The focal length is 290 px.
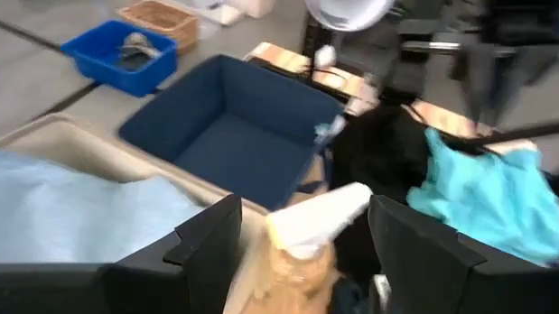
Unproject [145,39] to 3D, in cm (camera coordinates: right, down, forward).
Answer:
(-92.8, -81.8, 201.7)

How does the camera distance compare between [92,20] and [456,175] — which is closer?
[456,175]

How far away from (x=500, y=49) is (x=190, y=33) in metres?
2.248

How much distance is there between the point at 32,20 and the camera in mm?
2305

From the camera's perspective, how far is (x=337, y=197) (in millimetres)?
230

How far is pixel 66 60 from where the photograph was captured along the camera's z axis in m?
2.020

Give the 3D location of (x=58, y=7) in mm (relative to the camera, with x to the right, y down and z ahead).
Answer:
(-1880, -1270, 2461)

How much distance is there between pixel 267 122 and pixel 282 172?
120mm

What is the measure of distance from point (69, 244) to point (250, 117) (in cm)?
41.5

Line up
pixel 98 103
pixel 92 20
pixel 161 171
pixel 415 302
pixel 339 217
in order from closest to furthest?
pixel 415 302 < pixel 339 217 < pixel 161 171 < pixel 98 103 < pixel 92 20

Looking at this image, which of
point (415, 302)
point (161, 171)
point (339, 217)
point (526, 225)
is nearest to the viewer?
point (415, 302)

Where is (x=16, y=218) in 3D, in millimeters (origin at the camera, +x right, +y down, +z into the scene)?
(-257, 61, 283)

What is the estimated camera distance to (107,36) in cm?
200.8

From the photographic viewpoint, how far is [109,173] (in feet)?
1.212

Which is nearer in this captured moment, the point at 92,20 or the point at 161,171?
the point at 161,171

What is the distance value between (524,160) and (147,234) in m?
0.633

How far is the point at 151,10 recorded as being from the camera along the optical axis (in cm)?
222.3

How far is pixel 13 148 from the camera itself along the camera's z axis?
0.313 metres

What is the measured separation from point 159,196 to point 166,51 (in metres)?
1.836

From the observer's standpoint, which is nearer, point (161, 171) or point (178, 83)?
point (161, 171)

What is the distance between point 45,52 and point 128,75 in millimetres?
890

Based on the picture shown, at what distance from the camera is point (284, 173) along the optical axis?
1.849 ft

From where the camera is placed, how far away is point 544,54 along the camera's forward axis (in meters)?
0.248
